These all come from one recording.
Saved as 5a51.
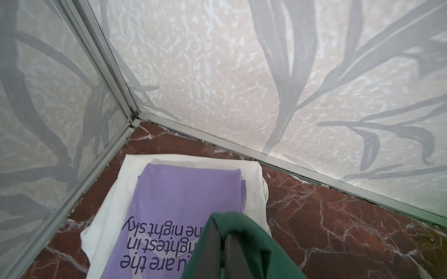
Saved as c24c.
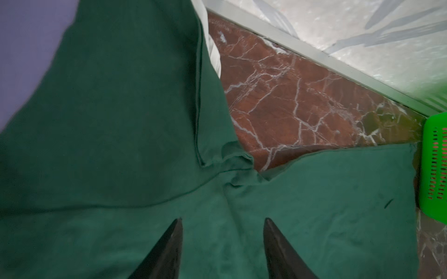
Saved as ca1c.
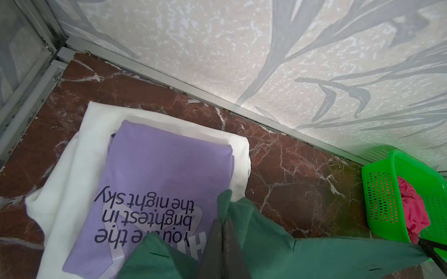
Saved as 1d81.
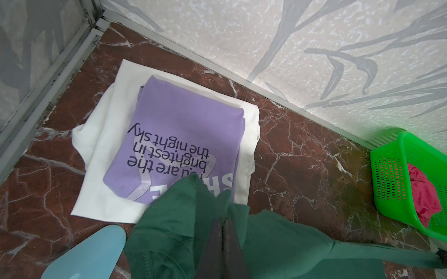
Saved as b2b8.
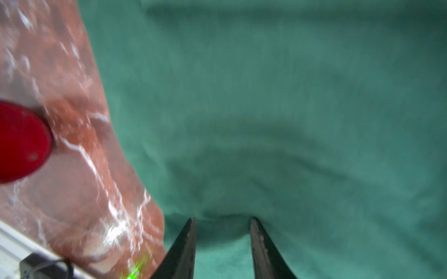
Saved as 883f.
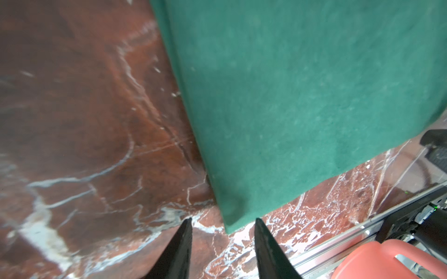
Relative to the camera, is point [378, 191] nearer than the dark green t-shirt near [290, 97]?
no

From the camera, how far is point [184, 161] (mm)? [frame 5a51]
about 345mm

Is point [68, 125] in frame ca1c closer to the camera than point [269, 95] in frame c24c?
no

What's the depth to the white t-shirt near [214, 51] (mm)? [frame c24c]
about 163mm

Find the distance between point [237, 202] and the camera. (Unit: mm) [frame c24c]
about 193mm

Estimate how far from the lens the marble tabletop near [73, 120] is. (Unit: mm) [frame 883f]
about 63mm

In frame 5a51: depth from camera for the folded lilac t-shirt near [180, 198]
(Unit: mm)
about 281mm

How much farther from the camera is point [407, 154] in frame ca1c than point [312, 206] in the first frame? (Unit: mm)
137mm

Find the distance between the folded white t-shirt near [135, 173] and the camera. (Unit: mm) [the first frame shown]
about 305mm

